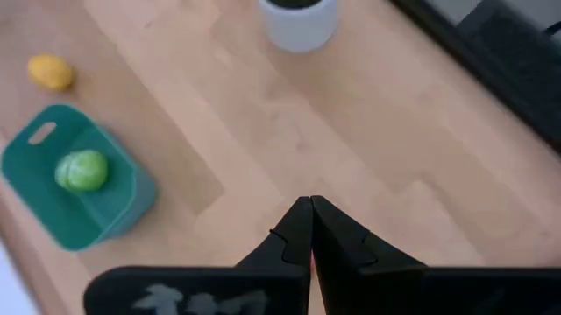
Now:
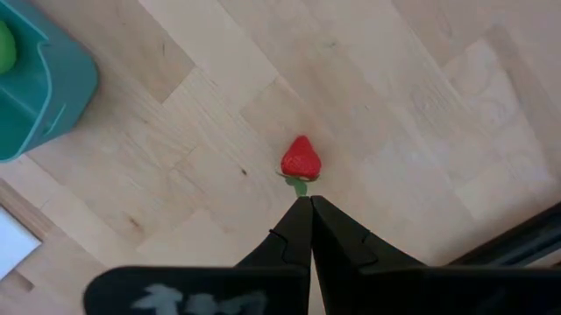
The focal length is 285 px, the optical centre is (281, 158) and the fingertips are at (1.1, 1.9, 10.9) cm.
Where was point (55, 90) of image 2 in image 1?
[134, 201]
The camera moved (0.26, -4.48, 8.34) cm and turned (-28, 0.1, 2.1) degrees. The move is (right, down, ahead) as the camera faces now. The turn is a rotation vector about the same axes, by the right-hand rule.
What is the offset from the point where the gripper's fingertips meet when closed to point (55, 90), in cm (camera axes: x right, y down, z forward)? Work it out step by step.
Match in image 1: (134, 201)
Lens distortion: small
With the camera's turn undone = (134, 201) rotated by (28, -0.1, -2.1) degrees = (126, 63)
Parallax in x = 126 − 55 = 71 px
Pixels from centre = 126 − 281 = -155 px
Depth = (focal length × move right − pixels from centre × move ahead) ÷ parallax = (285 × 0.26 − (-155) × 8.34) ÷ 71 = (74.1 − (-1292.7)) ÷ 71 = 1366.8 ÷ 71 = 19.3 cm
Right of the camera ≈ -15.6 cm
Down from the camera ≈ -4.7 cm
From the fingertips = (right, down, depth) − fingertips = (-15.6, -4.7, 19.3) − (1.1, 1.9, 10.9) = (-16.7, -6.6, 8.4) cm
Between the fingers? no
